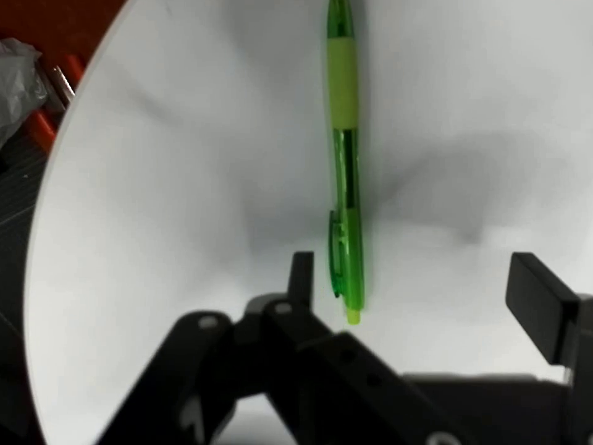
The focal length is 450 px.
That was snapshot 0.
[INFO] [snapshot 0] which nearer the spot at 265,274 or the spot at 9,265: spot at 265,274
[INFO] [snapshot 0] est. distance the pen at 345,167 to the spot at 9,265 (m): 1.10
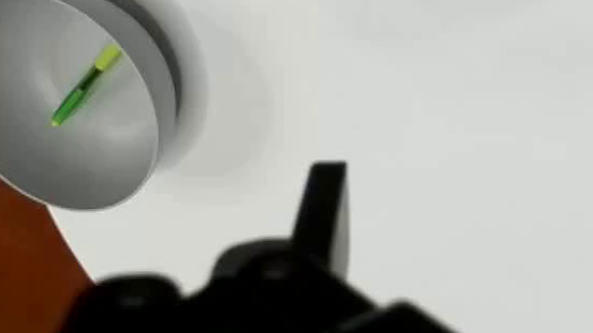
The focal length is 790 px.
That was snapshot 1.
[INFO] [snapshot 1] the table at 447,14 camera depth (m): 0.51
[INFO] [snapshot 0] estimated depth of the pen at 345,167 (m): 0.18
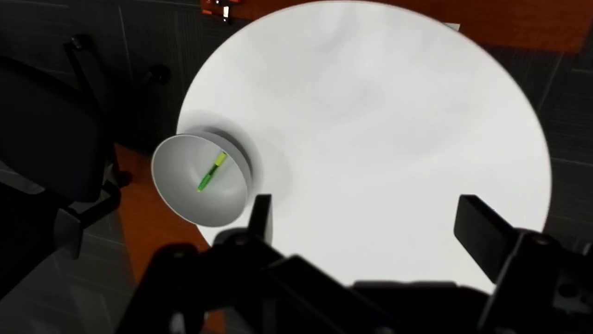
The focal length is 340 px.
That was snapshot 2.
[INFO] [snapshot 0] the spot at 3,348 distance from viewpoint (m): 1.15
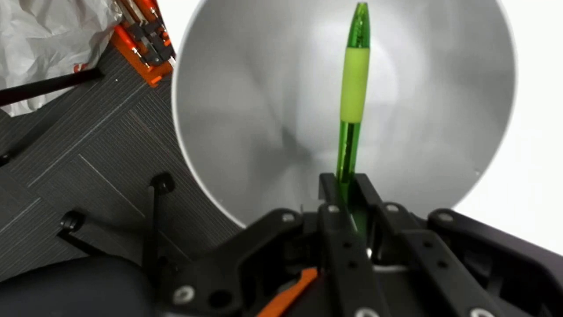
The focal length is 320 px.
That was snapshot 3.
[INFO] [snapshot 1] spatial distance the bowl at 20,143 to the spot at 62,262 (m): 1.41
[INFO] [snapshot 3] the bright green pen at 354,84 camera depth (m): 0.14
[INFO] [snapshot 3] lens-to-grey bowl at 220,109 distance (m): 0.20
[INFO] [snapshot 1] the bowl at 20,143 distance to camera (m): 0.66
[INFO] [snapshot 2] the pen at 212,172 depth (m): 0.62
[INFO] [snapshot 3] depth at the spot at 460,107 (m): 0.20
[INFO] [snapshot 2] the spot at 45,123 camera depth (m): 1.09
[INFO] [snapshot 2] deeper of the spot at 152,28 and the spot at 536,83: spot at 152,28
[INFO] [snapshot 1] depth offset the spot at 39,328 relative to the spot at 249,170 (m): 1.53
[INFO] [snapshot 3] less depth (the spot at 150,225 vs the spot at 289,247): spot at 289,247
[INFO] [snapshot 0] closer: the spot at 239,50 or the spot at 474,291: spot at 239,50
